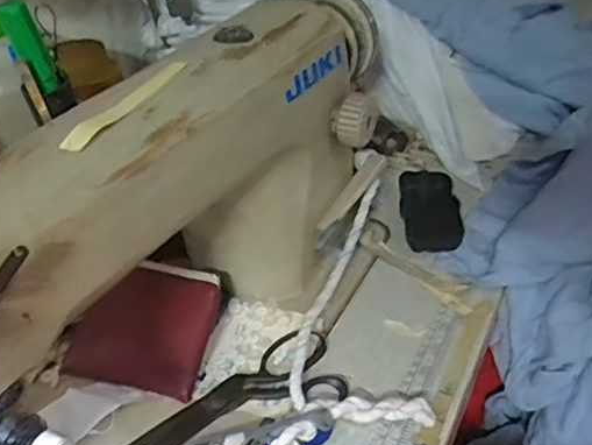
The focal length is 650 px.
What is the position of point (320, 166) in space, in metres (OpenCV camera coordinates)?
(0.020, -0.046, 0.532)

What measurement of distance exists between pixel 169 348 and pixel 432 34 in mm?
452

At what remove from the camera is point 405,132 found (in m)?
0.74

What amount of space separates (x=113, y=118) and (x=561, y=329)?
0.36 meters

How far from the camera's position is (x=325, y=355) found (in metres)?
0.50

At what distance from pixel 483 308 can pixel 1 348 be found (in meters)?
0.37

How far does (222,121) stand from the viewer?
38.6 centimetres

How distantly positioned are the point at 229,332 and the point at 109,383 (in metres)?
0.10

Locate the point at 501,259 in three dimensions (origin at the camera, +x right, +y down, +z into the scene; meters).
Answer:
(0.178, 0.032, 0.560)

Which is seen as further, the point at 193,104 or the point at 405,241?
the point at 405,241

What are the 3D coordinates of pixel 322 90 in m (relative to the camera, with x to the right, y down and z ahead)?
(0.021, -0.101, 0.497)

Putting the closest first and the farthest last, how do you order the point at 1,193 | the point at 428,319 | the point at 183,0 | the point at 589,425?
1. the point at 1,193
2. the point at 589,425
3. the point at 428,319
4. the point at 183,0

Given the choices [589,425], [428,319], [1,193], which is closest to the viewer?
[1,193]

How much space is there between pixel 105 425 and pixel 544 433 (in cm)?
32.8

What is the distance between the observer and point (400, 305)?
1.774 ft

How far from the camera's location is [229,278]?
1.762 feet

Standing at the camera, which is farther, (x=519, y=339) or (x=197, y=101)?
(x=519, y=339)

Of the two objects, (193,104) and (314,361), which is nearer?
(193,104)

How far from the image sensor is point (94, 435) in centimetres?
45.6

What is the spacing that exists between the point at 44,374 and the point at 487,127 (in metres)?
0.51

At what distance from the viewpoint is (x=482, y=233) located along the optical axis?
0.61 metres

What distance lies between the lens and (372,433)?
445 millimetres

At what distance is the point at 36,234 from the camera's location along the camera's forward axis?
296mm
